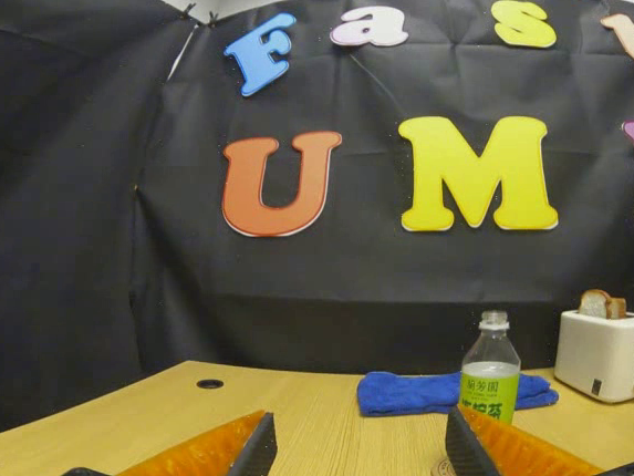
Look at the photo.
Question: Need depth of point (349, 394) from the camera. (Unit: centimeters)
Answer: Looks like 56.7 centimetres.

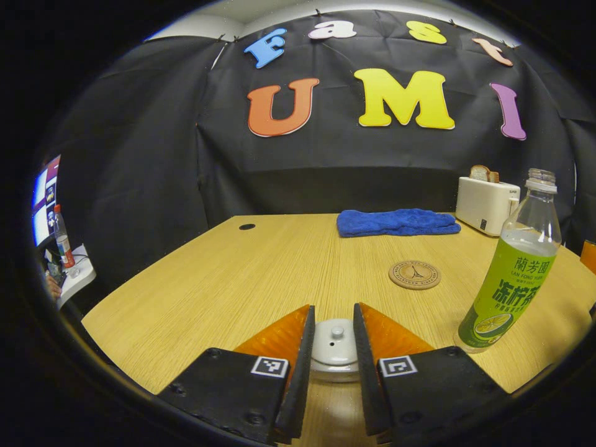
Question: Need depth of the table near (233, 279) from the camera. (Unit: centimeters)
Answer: Looks like 32.5 centimetres.

